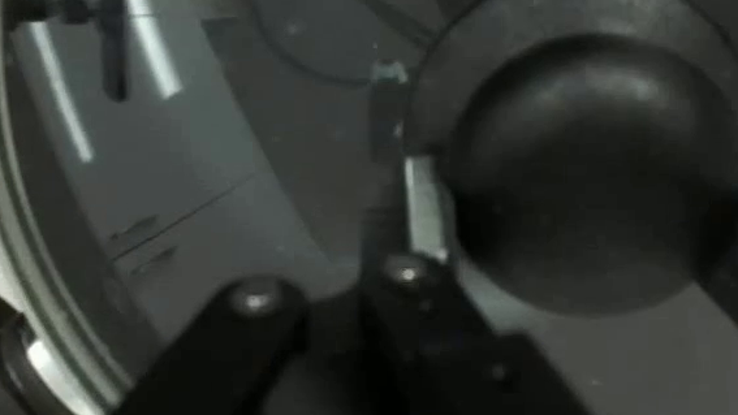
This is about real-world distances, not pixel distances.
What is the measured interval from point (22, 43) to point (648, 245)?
14.5 cm

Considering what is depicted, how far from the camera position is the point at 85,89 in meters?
0.221

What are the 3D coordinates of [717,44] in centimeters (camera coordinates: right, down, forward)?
(5.9, -2.8, 15.9)

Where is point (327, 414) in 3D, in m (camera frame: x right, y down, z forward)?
(-0.005, 0.025, 0.121)

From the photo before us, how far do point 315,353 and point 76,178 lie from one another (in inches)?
5.10

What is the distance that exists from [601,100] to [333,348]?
0.061 m

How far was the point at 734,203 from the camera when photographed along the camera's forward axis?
15.3 cm

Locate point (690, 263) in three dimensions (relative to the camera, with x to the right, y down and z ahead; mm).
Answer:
(52, 9, 154)

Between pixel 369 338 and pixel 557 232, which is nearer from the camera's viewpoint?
pixel 369 338

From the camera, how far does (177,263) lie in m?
0.237

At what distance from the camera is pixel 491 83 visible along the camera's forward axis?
0.507 feet

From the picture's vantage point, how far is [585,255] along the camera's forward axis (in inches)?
6.09

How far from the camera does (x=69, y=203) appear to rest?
23.1 cm

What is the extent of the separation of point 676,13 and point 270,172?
0.343 feet

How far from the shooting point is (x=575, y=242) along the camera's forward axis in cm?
15.4

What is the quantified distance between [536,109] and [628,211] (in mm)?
22

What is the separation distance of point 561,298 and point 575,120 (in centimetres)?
3.0

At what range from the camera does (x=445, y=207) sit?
14.7cm

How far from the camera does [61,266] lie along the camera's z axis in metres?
0.236
